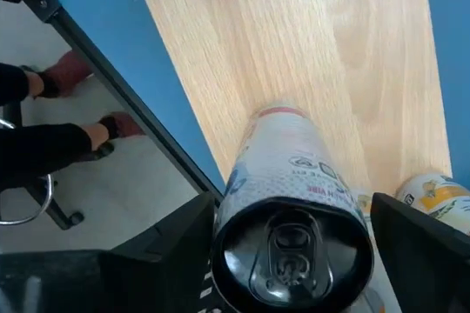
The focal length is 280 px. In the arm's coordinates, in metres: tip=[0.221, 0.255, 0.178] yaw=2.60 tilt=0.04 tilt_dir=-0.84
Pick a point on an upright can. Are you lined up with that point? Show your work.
Upright can: at (289, 218)
Spot straight below the gripper: (298, 203)
Gap right in the image ≈ -0.005 m
Gap up in the image ≈ 0.008 m (measured in the arm's xy plane; from this camera angle, the point appears below the landing spot)
Image right, in the arm's axes = (cos(yaw), sin(yaw)) = (cos(2.60), sin(2.60)) = (-0.857, 0.516)
Image up, in the arm's axes = (-sin(yaw), cos(yaw)) = (-0.516, -0.857)
Move = gap right · image right + gap up · image up = -0.005 · (-0.857, 0.516) + 0.008 · (-0.516, -0.857) = (0.000, -0.009) m
New position = tip + move = (0.221, 0.255) + (0.000, -0.009) = (0.221, 0.246) m
Distance to move = √(0.000² + (-0.009)²) = 0.009 m
Lined up (within 0.02 m)? 0.009 < 0.02, so yes
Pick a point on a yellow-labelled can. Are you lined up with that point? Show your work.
Yellow-labelled can: at (450, 213)
Spot straight below the gripper: (298, 203)
Gap right in the image ≈ 0.114 m
Gap up in the image ≈ -0.052 m
Image right, in the arm's axes = (cos(yaw), sin(yaw)) = (cos(2.60), sin(2.60)) = (-0.857, 0.516)
Image up, in the arm's axes = (-sin(yaw), cos(yaw)) = (-0.516, -0.857)
Move = gap right · image right + gap up · image up = 0.114 · (-0.857, 0.516) + (-0.052) · (-0.516, -0.857) = (-0.071, 0.103) m
New position = tip + move = (0.221, 0.255) + (-0.071, 0.103) = (0.150, 0.358) m
Distance to move = √((-0.071)² + 0.103²) = 0.125 m
Lined up (within 0.02 m)? 0.125 ≥ 0.02, so no
